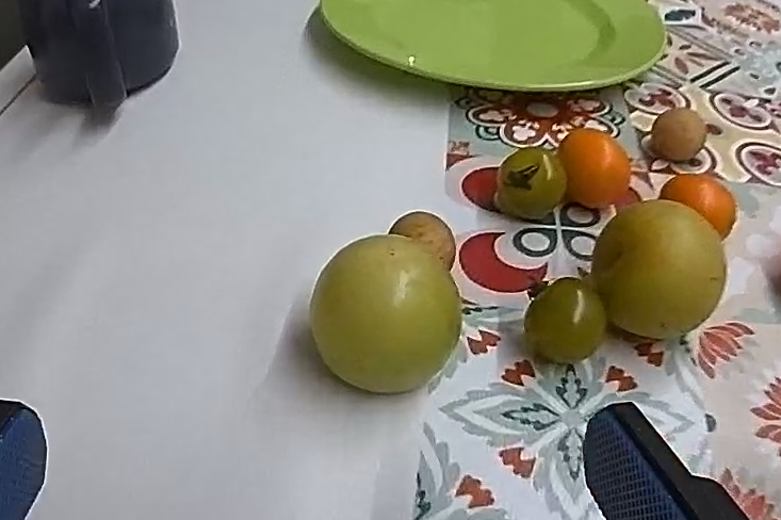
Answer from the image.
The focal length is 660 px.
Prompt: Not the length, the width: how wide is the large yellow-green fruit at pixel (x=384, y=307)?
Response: ~5 cm

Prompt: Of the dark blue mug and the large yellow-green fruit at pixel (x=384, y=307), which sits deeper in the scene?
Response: the dark blue mug

